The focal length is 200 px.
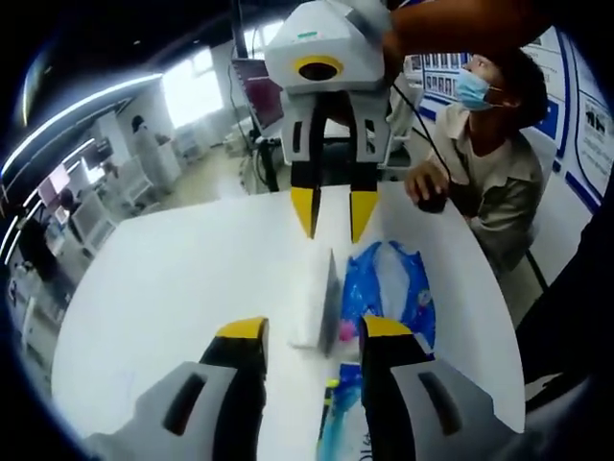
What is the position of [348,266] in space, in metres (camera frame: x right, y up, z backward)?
(0.041, -0.045, -0.237)

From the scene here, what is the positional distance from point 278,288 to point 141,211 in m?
3.032

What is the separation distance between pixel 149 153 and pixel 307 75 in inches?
137.19

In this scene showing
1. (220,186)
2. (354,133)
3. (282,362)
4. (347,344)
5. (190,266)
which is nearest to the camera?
(354,133)

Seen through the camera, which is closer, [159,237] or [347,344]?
[347,344]

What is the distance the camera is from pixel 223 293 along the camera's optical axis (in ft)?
0.904

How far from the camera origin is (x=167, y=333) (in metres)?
0.223

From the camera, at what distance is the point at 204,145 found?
372.0 centimetres

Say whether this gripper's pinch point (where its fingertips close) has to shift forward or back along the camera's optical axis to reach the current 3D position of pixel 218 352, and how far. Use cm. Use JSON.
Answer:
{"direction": "back", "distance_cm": 6.0}

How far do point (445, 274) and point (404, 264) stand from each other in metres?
0.098

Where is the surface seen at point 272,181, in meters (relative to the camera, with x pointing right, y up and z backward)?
(-0.157, 0.179, -0.742)

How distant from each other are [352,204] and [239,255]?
24.7 cm

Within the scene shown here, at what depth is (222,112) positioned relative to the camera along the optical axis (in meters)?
3.514

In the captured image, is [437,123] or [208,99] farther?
[208,99]

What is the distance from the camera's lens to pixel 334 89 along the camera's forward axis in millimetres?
125

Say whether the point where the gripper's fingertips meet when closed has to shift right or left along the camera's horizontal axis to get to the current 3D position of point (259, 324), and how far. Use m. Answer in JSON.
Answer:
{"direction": "left", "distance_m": 0.027}

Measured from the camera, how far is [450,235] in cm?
28.6

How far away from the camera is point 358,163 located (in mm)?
146

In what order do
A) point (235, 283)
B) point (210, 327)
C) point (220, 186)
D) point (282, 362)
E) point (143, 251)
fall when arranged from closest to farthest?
point (282, 362) < point (210, 327) < point (235, 283) < point (143, 251) < point (220, 186)

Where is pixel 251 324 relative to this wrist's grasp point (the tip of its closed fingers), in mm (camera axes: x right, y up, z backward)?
(-31, -1, 28)

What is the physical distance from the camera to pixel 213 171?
2.844 meters

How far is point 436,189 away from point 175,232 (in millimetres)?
596

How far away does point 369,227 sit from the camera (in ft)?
1.098

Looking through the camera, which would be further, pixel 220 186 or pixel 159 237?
pixel 220 186

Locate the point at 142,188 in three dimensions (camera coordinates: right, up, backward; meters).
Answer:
(-2.311, 0.533, -1.949)

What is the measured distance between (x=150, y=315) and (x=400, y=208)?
50.9 cm

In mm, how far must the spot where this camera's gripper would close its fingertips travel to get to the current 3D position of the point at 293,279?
159
